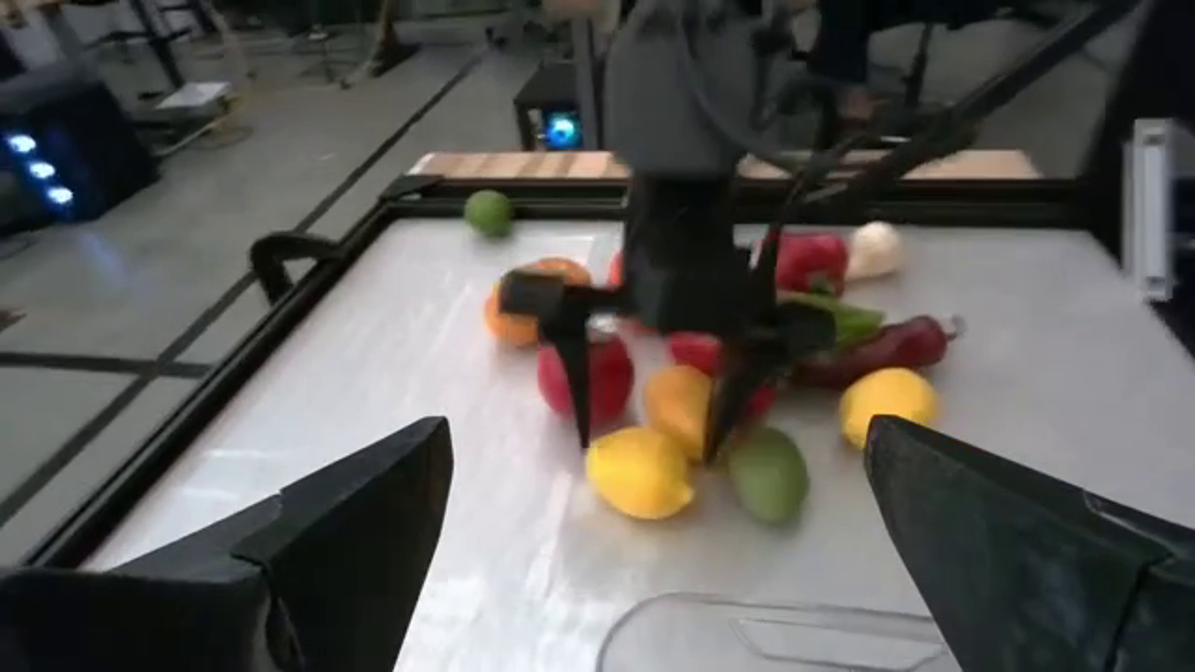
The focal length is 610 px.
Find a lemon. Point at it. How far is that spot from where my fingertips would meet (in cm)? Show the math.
Where the fingertips would meet: pixel (659, 448), depth ≈ 11.0 cm
Lemon: pixel (637, 465), depth ≈ 34.9 cm
Ahead = object depth - fingertip depth = 34.9 - 11.0 = 23.9 cm
Right of the fingertips ≈ 1.0 cm
Down from the fingertips ≈ 5.2 cm
Total distance = √(ahead² + right² + down²) = √(23.9² + 1.0² + 5.2²) = 24.5 cm
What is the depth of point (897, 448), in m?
0.097
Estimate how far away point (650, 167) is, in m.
0.242
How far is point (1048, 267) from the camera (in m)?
0.527
